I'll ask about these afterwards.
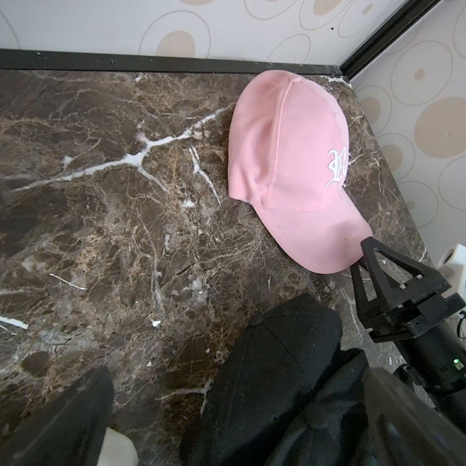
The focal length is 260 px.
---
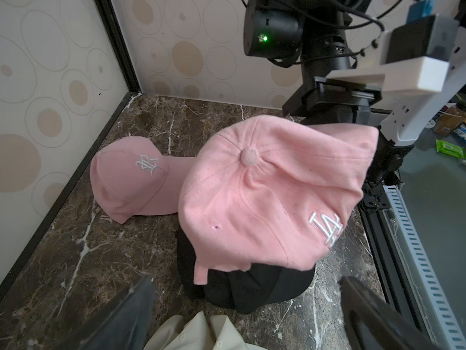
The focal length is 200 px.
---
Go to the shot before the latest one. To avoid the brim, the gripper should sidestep left.
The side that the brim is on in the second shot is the left.
